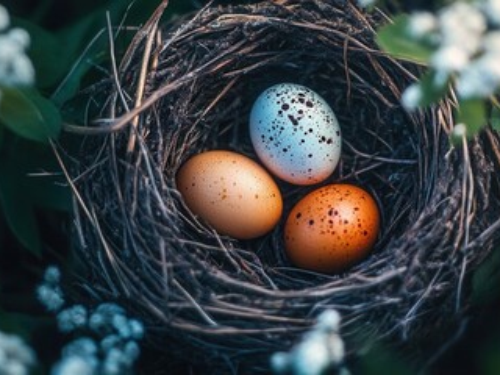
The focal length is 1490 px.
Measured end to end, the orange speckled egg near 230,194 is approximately 29 mm.
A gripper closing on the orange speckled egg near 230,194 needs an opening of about 21 mm.
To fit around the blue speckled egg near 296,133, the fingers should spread 23 mm.
